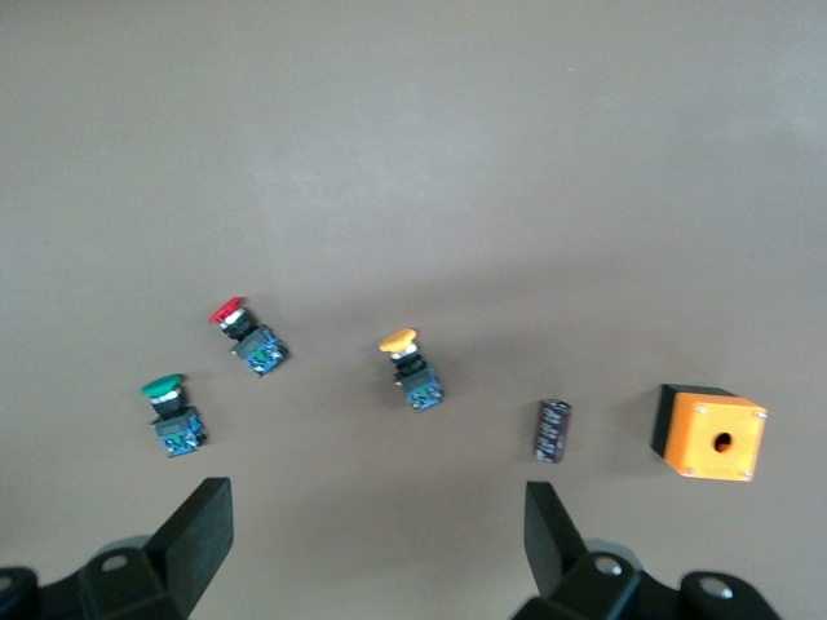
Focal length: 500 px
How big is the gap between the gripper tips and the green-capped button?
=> 419 mm
